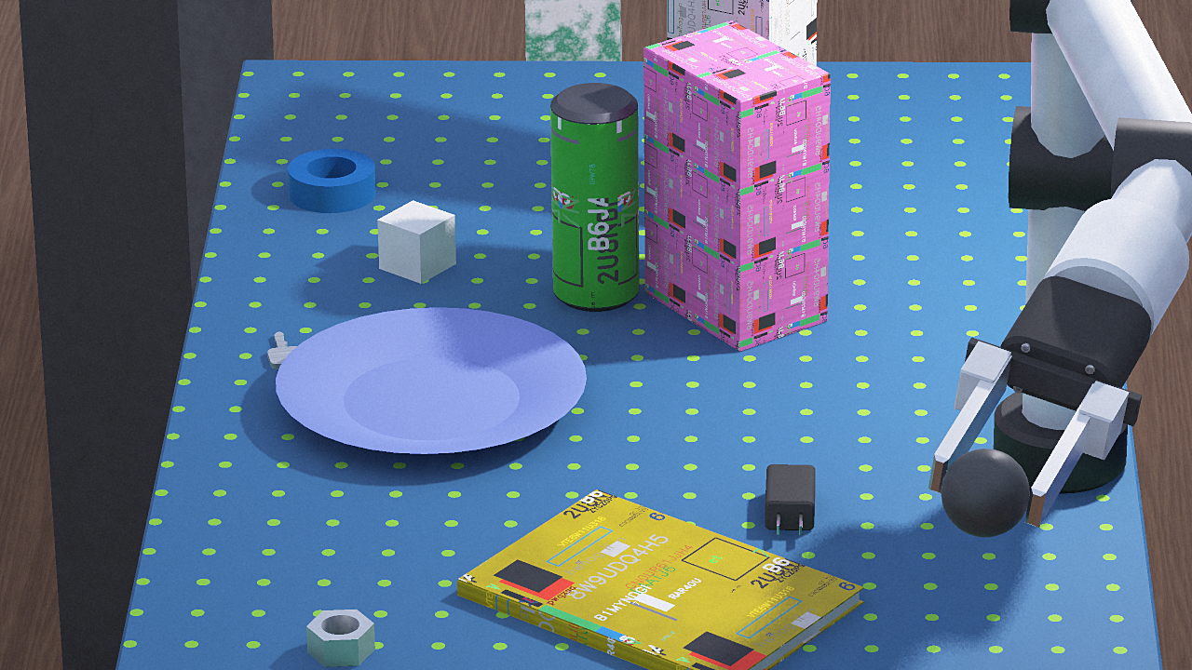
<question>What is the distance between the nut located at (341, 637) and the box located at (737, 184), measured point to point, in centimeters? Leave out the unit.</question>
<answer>44</answer>
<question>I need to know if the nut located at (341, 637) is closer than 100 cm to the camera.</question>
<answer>no</answer>
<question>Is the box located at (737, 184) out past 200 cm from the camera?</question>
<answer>yes</answer>
